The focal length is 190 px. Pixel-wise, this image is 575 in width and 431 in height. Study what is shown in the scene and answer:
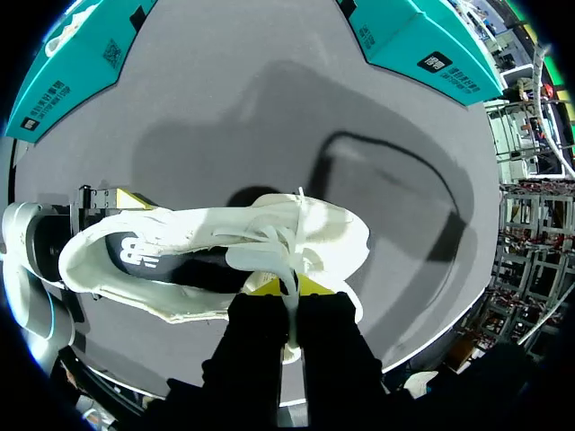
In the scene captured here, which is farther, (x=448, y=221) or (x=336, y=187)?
(x=448, y=221)

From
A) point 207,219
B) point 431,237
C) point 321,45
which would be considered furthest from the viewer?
point 431,237

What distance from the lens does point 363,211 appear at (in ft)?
0.755

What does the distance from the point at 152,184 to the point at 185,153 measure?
0.055 meters

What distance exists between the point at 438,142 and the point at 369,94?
0.170 m

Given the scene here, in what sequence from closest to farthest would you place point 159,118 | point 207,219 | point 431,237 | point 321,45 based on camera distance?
point 207,219, point 159,118, point 321,45, point 431,237

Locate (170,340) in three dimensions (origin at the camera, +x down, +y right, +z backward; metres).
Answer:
(0.198, -0.179, -0.185)

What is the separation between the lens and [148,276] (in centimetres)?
14.4

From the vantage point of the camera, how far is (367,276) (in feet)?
0.779

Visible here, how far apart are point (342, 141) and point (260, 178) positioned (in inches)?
4.32

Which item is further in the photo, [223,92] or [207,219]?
[223,92]

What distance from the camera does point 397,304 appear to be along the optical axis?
256 mm

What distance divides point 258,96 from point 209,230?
6.34 inches

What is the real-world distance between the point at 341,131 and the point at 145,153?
24.5 cm

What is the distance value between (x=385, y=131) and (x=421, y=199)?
0.123 metres

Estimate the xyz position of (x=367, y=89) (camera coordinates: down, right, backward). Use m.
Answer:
(-0.173, 0.111, -0.226)

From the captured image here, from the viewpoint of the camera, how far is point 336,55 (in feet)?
0.705

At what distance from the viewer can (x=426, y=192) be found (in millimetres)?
255

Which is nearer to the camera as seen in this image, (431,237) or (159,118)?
(159,118)

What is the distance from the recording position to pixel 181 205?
0.613 feet

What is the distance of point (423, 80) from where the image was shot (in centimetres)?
24.0

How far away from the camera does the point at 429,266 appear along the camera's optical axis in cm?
26.8

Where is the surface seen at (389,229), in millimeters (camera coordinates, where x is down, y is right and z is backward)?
(32, 137, -241)
